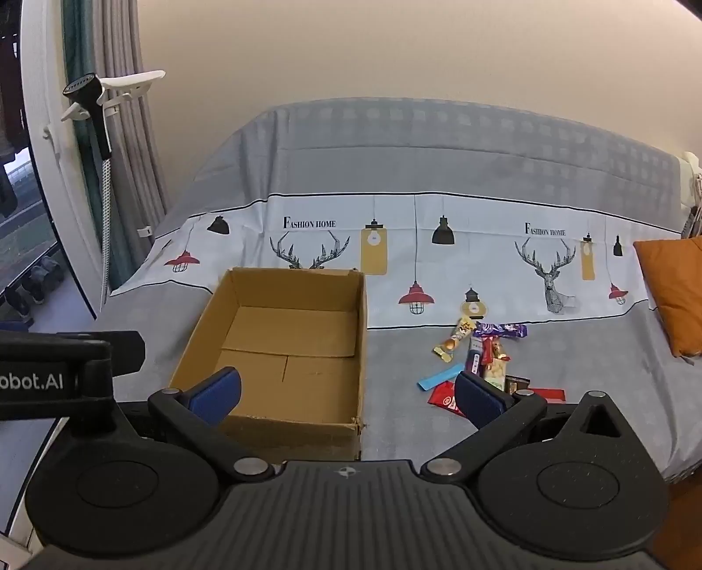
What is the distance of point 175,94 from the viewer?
84.2 centimetres

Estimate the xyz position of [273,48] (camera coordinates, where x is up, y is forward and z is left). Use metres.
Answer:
(0.735, 0.749, 0.228)

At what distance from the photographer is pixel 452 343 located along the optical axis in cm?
63.0

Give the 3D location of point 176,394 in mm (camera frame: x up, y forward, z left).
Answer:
(-30, 88, 54)

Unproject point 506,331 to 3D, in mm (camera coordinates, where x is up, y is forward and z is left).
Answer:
(-75, 641, -335)

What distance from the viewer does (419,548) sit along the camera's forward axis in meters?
0.037

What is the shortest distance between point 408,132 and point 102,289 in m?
0.958

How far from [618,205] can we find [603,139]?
207 millimetres

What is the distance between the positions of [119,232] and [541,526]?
1.129 metres

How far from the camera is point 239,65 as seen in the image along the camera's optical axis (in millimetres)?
783

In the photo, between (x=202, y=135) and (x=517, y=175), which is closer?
(x=517, y=175)

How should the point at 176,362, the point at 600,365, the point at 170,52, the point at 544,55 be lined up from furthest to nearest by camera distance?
the point at 170,52 → the point at 544,55 → the point at 600,365 → the point at 176,362

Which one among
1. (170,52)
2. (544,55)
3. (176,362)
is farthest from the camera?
(170,52)

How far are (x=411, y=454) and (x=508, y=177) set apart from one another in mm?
689

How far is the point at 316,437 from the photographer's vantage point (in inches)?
15.65

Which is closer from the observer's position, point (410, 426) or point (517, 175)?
point (410, 426)

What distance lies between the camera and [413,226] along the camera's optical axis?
74.4cm

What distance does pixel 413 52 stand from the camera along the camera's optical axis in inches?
28.48

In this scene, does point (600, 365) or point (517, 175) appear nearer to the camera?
point (600, 365)

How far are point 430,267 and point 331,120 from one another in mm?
447

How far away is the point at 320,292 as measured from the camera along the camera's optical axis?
667 mm

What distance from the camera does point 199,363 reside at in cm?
51.0

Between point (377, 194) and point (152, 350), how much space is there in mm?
587
